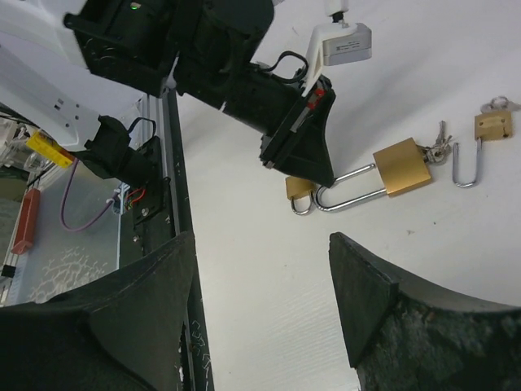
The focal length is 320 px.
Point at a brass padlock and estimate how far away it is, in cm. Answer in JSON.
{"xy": [299, 187], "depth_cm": 40.2}
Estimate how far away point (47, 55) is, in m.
0.693
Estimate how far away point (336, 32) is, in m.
0.264
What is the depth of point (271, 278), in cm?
38.0
